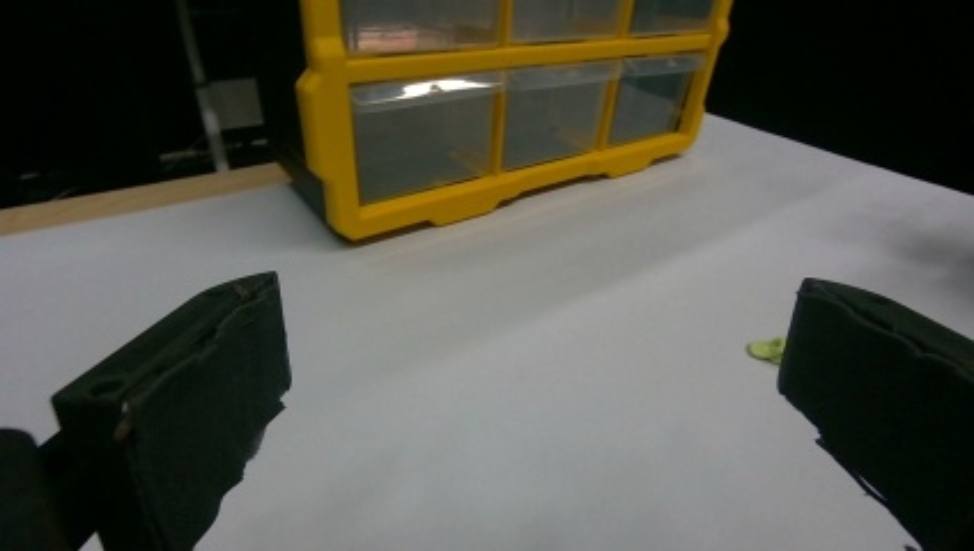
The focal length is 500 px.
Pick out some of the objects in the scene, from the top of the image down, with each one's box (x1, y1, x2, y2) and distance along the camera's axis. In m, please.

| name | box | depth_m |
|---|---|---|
| yellow drawer organizer | [296, 0, 730, 239] | 0.329 |
| small green object | [747, 337, 786, 365] | 0.281 |

